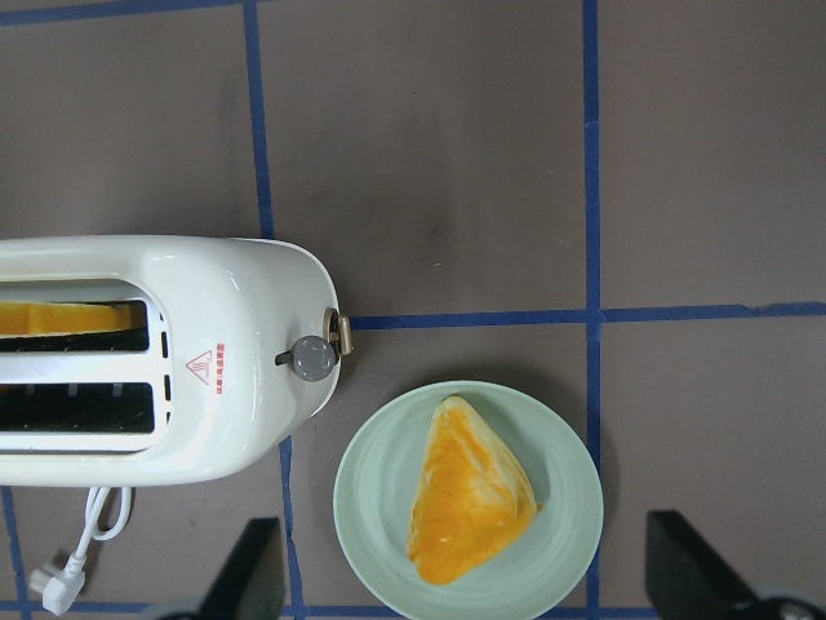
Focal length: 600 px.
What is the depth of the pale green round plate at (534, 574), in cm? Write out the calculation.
Physical span ~ 19.7 cm
Edges: (334, 500), (602, 500)
Span in pixels = 602 - 334 = 268 px
Distance from the camera = focal length * physical span / span in pixels = 600 * 19.7 / 268 = 44.1 cm
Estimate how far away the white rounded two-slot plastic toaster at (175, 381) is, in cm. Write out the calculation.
Physical span ~ 12.4 cm
Edges: (175, 237), (175, 482)
Span in pixels = 482 - 237 = 245 px
Distance from the camera = focal length * physical span / span in pixels = 600 * 12.4 / 245 = 30.4 cm
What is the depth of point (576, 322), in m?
0.439
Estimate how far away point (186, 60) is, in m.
0.437
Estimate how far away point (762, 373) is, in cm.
43.3
